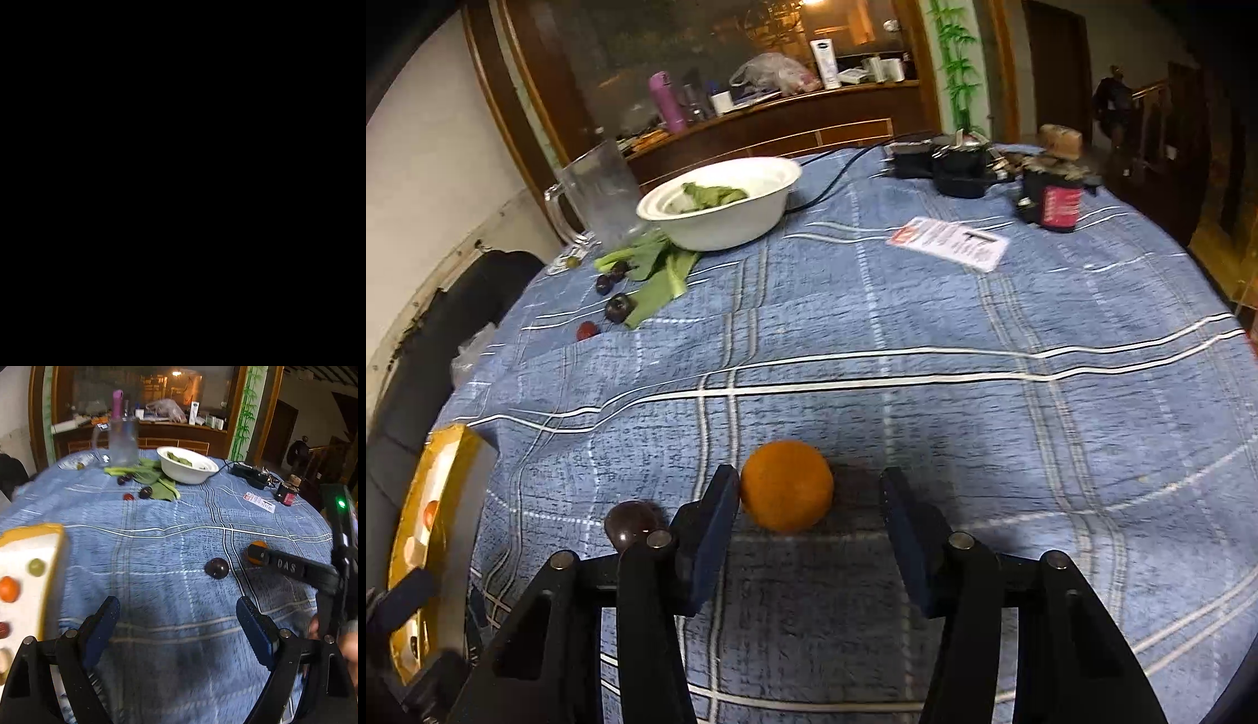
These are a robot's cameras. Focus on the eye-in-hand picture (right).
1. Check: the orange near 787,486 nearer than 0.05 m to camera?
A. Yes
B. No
B
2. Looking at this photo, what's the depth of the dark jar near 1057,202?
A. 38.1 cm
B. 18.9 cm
B
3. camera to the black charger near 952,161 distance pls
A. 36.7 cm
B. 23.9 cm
B
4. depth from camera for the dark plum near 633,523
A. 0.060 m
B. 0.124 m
B
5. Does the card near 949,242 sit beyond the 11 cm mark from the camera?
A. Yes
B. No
A
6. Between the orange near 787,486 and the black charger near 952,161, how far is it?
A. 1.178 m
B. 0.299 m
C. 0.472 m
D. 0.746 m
B
